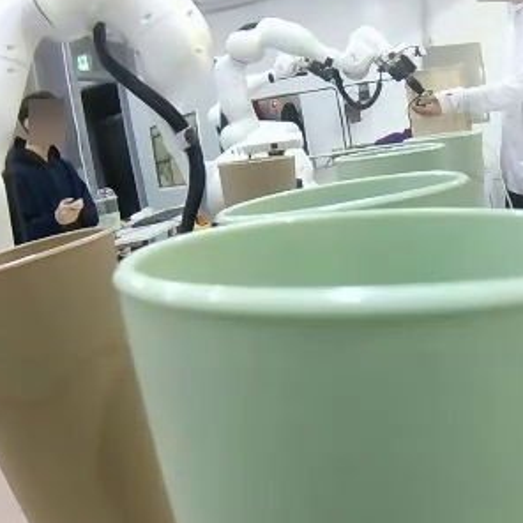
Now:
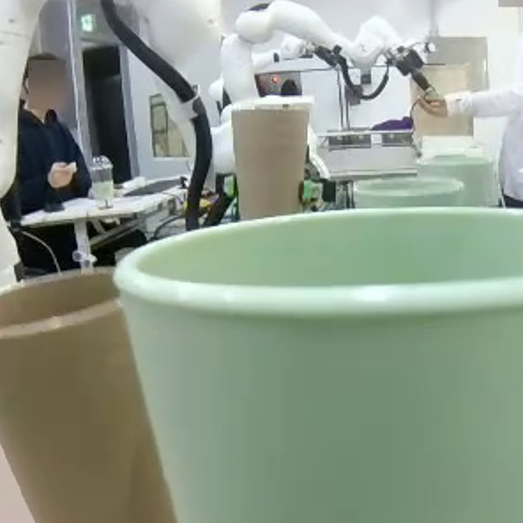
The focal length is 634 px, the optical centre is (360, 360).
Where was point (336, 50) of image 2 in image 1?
[328, 63]
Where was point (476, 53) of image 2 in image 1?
[470, 58]
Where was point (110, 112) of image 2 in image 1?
[114, 150]
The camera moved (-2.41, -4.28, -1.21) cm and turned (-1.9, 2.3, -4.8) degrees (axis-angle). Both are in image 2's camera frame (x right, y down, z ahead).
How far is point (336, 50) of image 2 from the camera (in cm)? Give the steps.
Same point in image 1: (328, 63)
Lens distortion: too large to triangulate
Depth ≈ 205.0 cm
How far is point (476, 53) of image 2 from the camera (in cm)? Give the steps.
Same point in image 1: (470, 58)
Lens distortion: too large to triangulate
Depth ≈ 555.8 cm
